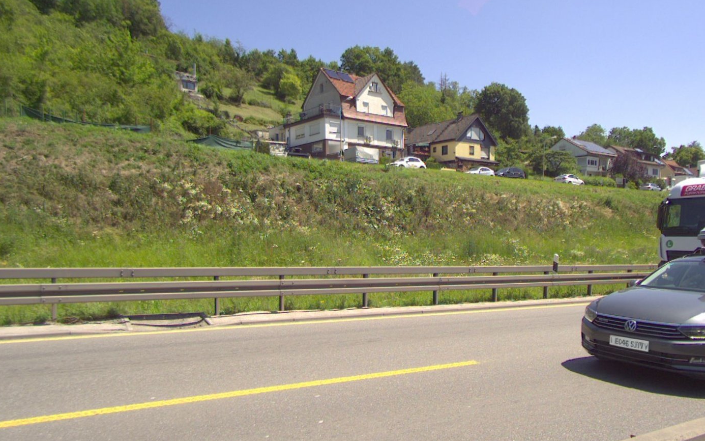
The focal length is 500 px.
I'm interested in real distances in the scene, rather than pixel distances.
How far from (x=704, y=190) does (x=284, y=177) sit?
18.4 meters

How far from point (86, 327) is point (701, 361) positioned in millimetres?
8742

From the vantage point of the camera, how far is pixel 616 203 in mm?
50194

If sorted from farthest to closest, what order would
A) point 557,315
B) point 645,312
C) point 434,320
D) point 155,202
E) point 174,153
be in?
point 174,153 > point 155,202 > point 557,315 > point 434,320 > point 645,312

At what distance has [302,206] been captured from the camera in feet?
82.1

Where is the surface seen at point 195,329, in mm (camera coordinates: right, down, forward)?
(-2514, 1672, 7965)

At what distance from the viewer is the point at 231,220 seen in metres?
18.7

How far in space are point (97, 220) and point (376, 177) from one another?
606 inches

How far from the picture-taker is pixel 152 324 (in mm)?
8632

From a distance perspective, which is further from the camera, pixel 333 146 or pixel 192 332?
pixel 333 146

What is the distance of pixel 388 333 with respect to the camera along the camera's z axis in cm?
788

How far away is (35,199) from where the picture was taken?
58.9 feet

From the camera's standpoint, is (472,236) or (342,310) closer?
(342,310)

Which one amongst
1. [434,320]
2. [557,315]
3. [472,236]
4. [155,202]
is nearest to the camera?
[434,320]

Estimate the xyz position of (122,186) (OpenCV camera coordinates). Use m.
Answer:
(-9.15, -1.30, 20.12)

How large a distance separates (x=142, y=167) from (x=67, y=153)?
2835mm

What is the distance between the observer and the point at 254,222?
21.6 metres

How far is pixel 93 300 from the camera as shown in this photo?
891cm

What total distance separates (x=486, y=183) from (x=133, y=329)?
36.9 meters

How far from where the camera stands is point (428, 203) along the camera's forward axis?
3021 cm

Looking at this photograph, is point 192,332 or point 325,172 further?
point 325,172

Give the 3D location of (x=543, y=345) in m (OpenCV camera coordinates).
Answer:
(2.82, 1.77, 7.27)

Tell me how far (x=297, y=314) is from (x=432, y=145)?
67.5m
